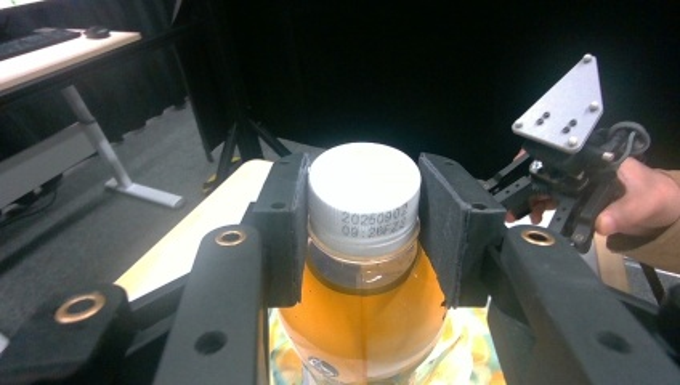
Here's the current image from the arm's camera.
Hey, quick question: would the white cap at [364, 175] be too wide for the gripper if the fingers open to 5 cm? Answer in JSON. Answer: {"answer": false}
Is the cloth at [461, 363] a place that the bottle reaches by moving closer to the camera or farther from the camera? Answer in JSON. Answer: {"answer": "farther"}
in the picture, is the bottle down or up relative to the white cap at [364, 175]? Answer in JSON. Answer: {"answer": "down"}
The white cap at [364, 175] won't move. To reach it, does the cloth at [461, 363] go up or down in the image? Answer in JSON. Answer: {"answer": "up"}
